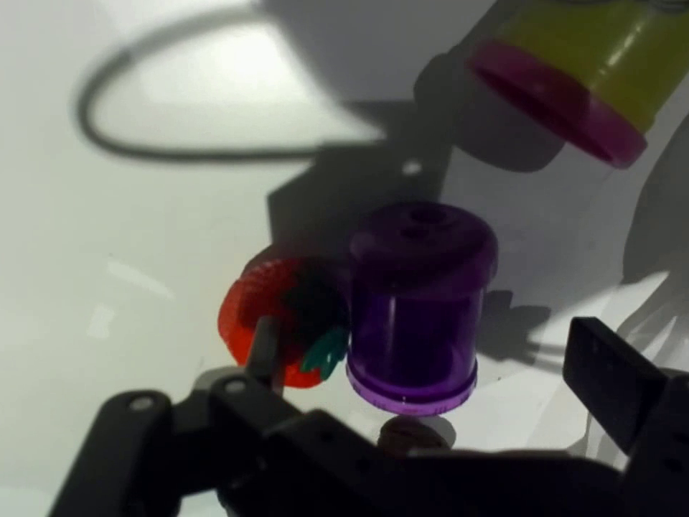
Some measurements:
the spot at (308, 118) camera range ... 17 centimeters
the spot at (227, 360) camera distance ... 22 centimeters
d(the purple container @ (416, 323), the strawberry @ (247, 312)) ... 6 centimeters
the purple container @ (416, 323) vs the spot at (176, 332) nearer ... the purple container @ (416, 323)
